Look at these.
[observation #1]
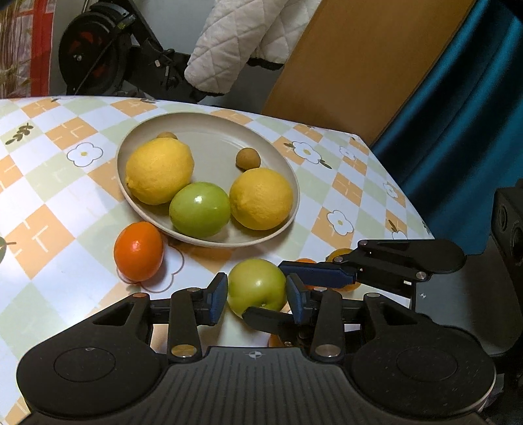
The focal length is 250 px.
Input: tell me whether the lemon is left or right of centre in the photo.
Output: left
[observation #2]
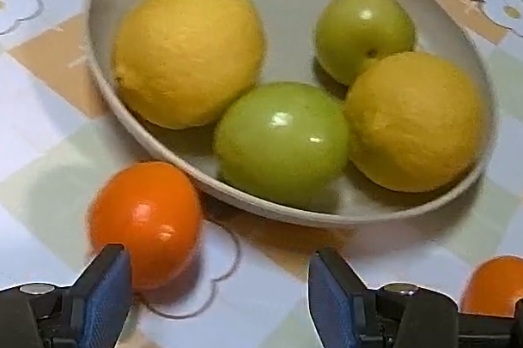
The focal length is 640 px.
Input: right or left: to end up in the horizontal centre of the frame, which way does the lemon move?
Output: left
